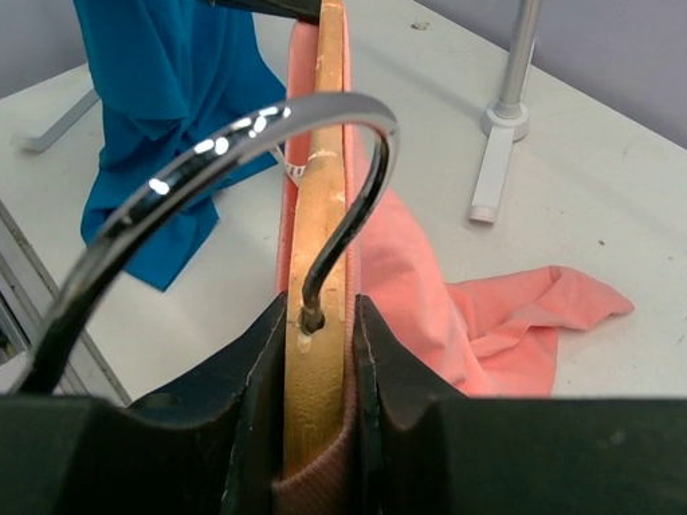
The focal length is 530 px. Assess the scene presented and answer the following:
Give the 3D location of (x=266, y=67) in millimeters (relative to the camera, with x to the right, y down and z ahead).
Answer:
(-113, -277, 761)

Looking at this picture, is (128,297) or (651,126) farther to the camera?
(651,126)

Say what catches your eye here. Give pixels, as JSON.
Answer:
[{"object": "chrome hook", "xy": [256, 137]}]

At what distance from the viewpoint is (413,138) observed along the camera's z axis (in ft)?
2.25

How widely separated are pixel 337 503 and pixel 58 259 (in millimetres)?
579

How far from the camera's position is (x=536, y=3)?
0.55 metres

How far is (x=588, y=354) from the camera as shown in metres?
0.51

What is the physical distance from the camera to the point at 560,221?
60.4 cm

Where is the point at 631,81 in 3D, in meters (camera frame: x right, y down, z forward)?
(0.389, -0.238, 0.694)

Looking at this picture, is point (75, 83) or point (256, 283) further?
point (75, 83)

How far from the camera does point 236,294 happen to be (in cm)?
55.0

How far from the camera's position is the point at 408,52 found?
801 millimetres

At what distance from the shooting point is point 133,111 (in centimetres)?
43.0

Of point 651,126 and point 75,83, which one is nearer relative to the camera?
point 651,126

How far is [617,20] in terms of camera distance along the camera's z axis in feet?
2.18

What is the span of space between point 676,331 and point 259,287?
0.43 m

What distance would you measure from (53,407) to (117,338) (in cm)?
53.1

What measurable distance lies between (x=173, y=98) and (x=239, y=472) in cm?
42.9
